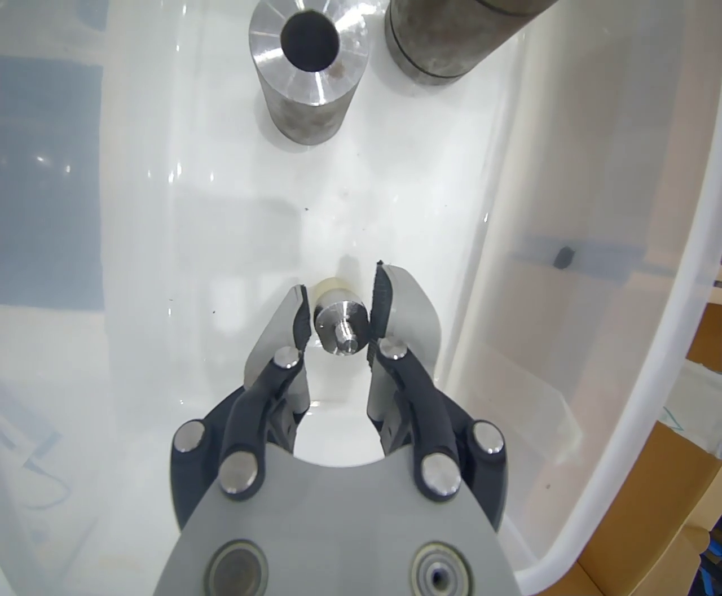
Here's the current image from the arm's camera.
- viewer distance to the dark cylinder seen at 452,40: 97 mm.
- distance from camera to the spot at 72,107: 113 mm.
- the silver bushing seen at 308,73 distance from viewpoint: 83 mm.
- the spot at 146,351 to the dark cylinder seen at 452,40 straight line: 210 mm.
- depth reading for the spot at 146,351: 149 mm.
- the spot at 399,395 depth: 80 mm.
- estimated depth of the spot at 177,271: 140 mm.
